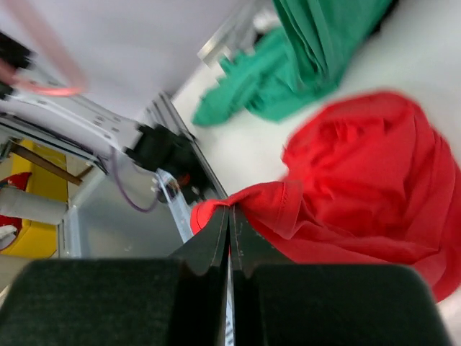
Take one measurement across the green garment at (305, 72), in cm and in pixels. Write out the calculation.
Real size ≈ 15.8 cm
Endpoints: (263, 36), (329, 93)
Size in the image = √((329 − 263)² + (93 − 36)²) = 87 px
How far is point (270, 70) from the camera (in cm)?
49.5
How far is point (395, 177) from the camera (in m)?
0.310
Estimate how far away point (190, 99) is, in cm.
73.2
